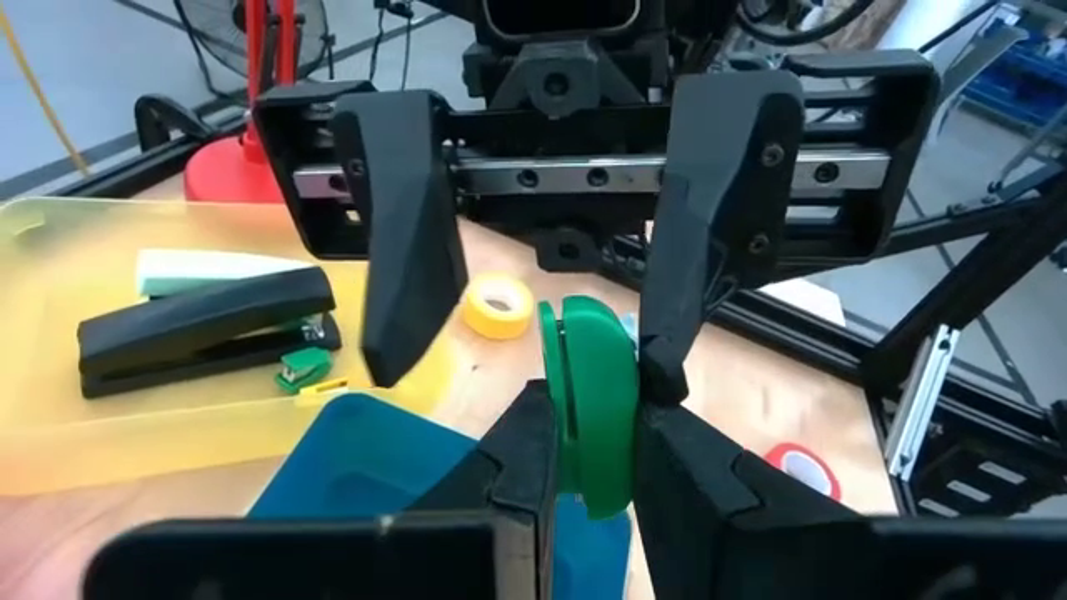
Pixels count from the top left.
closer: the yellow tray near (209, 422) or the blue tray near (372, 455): The yellow tray
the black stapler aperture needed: 6 cm
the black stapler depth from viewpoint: 34 cm
